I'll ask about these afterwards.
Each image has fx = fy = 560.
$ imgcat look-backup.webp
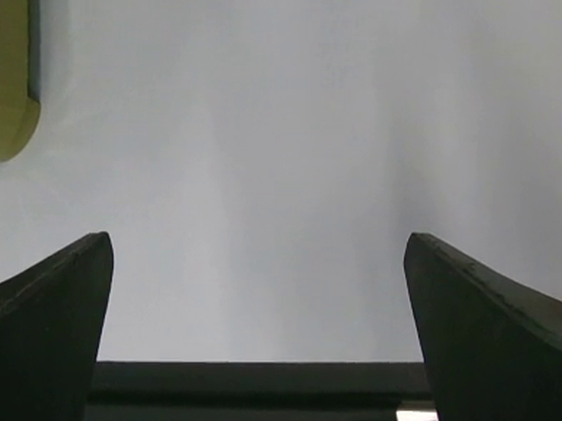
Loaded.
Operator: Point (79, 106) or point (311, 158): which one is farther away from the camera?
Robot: point (79, 106)
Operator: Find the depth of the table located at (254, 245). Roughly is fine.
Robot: 40 cm
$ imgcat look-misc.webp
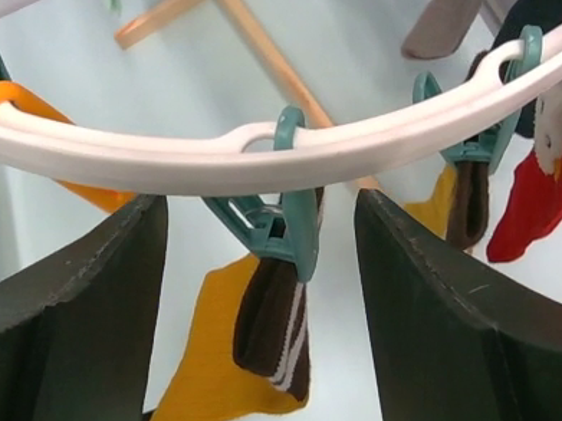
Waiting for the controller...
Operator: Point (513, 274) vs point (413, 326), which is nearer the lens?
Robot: point (413, 326)
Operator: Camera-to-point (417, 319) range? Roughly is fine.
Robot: 10 cm
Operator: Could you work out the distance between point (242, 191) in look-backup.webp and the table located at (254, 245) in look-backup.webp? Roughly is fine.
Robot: 4 cm
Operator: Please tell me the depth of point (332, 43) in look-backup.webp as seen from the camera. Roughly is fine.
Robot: 39 cm
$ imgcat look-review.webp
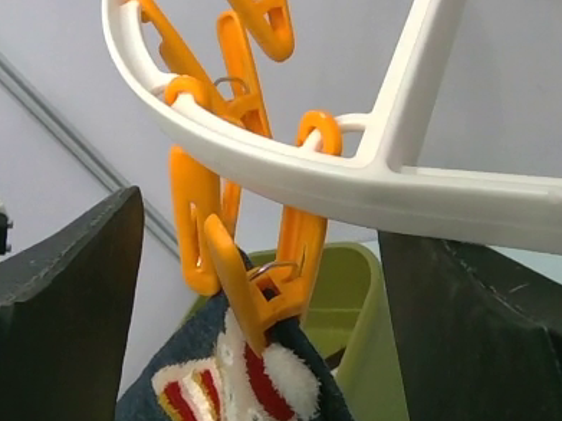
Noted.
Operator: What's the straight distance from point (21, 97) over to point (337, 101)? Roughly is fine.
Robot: 45 cm
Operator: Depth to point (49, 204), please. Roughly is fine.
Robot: 85 cm
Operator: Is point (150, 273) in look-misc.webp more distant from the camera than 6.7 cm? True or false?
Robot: true
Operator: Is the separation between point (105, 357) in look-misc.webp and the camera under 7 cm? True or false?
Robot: false
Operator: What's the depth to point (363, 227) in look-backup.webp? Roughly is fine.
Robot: 38 cm
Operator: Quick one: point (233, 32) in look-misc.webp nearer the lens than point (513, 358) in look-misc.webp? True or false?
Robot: false
